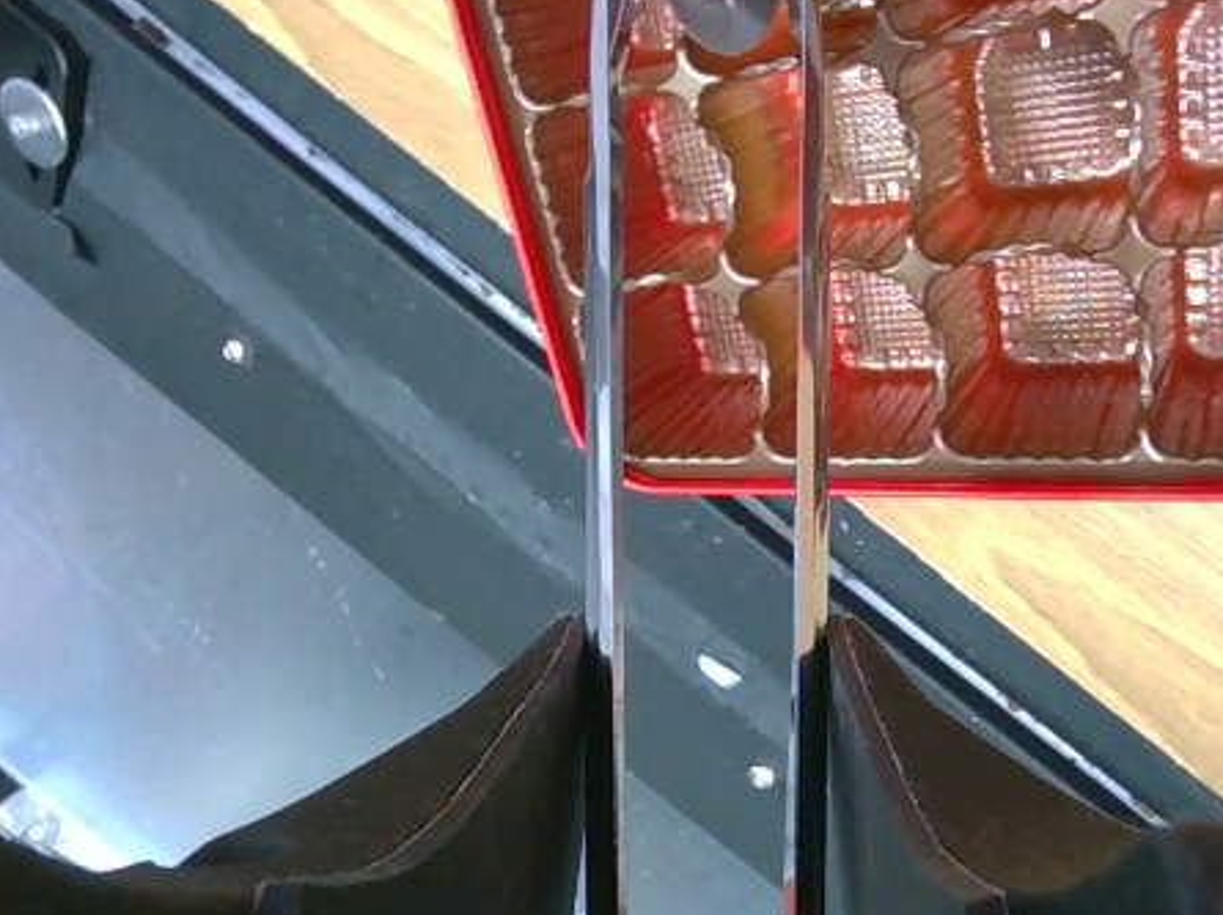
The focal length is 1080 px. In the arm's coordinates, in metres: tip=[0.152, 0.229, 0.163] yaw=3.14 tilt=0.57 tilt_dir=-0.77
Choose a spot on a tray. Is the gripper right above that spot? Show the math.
Tray: at (1144, 136)
Where the gripper would land: (935, 368)
Error right in the picture ≈ 0.034 m
Error up in the picture ≈ 0.047 m
Picture right, in the arm's axes = (cos(yaw), sin(yaw)) = (cos(3.14), sin(3.14)) = (-1.000, 0.002)
Picture up, in the arm's axes = (-sin(yaw), cos(yaw)) = (-0.002, -1.000)
Move = error right × picture right + error up × picture up = 0.034 × (-1.000, 0.002) + 0.047 × (-0.002, -1.000) = (-0.034, -0.047) m
Target = tip + move = (0.152, 0.229) + (-0.034, -0.047) = (0.118, 0.182) m
Length of the move = √((-0.034)² + (-0.047)²) = 0.058 m
Lined up (within 0.02 m)? 0.058 ≥ 0.02, so no
